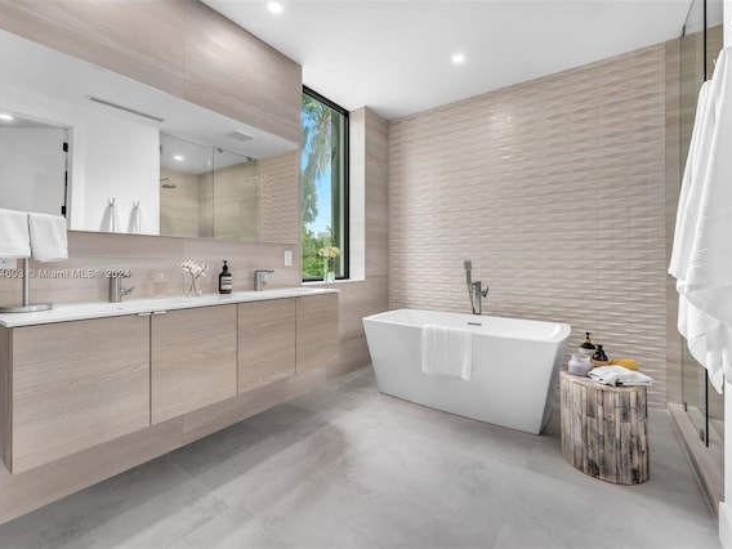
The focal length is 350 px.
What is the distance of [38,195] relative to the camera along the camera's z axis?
5.31 feet

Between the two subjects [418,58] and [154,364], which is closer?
[154,364]

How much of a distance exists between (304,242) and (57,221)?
76.5 inches

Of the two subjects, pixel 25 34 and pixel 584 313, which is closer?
pixel 25 34

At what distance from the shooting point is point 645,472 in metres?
1.67

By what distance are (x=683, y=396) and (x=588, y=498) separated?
1.46 metres

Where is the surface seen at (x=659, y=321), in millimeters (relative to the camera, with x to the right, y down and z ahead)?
(2185, 349, 2510)

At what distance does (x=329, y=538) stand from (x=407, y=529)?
32cm

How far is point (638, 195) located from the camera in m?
2.57

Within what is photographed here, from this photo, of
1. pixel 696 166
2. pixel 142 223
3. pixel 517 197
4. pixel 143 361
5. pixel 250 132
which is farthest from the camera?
pixel 517 197

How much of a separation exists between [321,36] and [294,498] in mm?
2909

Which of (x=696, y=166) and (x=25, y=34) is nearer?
(x=696, y=166)

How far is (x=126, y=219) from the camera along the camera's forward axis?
6.19ft

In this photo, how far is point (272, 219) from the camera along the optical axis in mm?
2685

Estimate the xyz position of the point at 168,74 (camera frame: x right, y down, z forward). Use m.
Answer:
(-1.14, -1.16, 2.06)

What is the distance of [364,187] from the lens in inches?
144

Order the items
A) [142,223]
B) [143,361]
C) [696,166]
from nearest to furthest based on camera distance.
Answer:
[696,166]
[143,361]
[142,223]

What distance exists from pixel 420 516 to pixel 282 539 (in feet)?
1.89

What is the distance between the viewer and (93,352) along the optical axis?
54.4 inches

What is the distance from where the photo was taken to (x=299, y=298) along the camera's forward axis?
2298mm

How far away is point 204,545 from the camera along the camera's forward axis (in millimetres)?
1367

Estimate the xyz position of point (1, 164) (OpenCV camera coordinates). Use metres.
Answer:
(-1.54, -0.47, 1.53)

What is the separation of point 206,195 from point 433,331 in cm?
176
